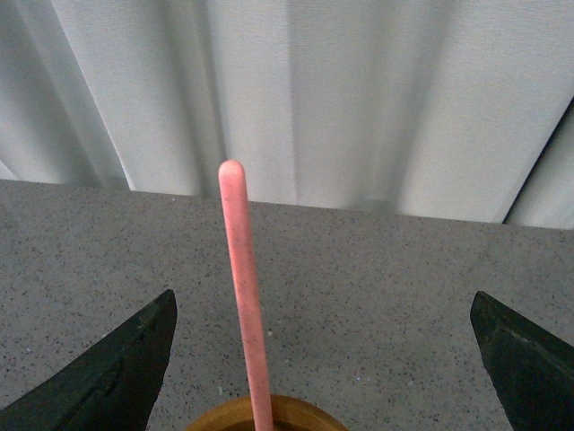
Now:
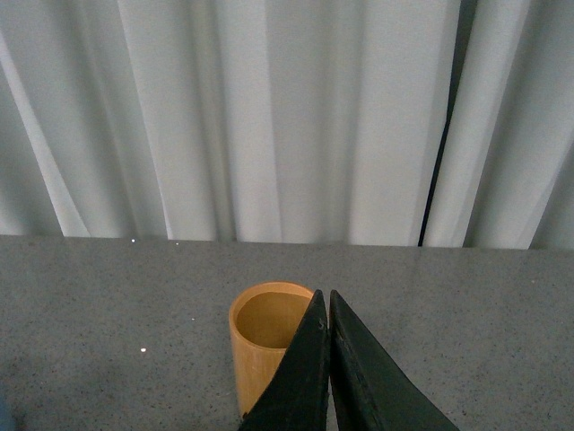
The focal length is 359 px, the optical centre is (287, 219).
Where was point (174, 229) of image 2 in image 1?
[135, 178]
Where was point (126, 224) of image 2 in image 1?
[70, 171]
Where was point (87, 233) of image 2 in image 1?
[12, 175]
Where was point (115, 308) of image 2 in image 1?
[24, 316]
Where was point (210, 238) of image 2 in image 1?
[187, 192]
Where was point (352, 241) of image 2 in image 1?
[406, 210]
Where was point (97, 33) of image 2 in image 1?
out of view
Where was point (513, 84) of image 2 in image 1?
out of view
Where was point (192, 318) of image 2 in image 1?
hidden
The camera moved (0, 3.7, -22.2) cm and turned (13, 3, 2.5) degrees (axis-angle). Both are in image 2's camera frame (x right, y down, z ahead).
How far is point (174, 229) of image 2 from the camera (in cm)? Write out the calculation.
In image 1: (135, 178)
Lens distortion: small
Corrected for the turn = (135, 178) rotated by (-13, -3, -2.5) degrees = (112, 267)
Shift in x = 112 - 174 = -62 px
Pixels from centre = 112 - 287 = -175 px
Depth = (focal length * move right - pixels from centre * move ahead) / shift = (359 * 0 - (-175) * (-22.2)) / (-62) = (0 - 3885) / (-62) = -3885 / (-62) = 62.7 cm
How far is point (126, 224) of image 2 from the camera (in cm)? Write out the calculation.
In image 1: (70, 171)
Lens distortion: small
Corrected for the turn = (70, 171) rotated by (-13, -3, -2.5) degrees = (44, 263)
Shift in x = 44 - 126 = -82 px
Pixels from centre = 44 - 287 = -243 px
Depth = (focal length * move right - pixels from centre * move ahead) / shift = (359 * 0 - (-243) * (-22.2)) / (-82) = (0 - 5394.6) / (-82) = -5394.6 / (-82) = 65.8 cm
